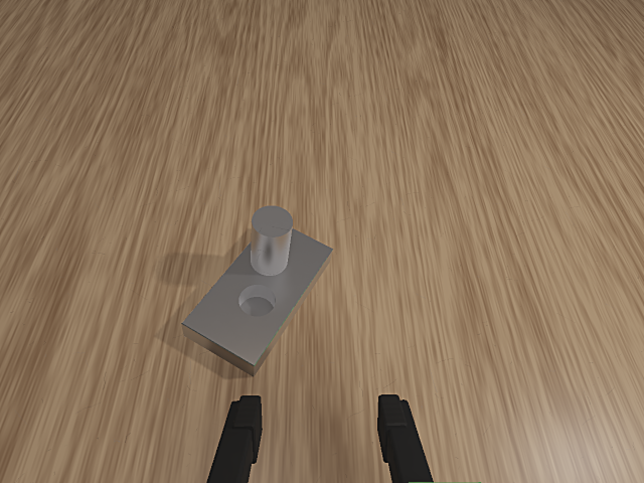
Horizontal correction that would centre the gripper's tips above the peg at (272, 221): 14.5 cm
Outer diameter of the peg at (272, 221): 2.7 cm
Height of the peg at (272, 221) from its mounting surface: 4.5 cm
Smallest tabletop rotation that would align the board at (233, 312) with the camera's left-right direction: 62°
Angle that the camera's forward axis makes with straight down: 38°
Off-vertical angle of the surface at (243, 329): 90°
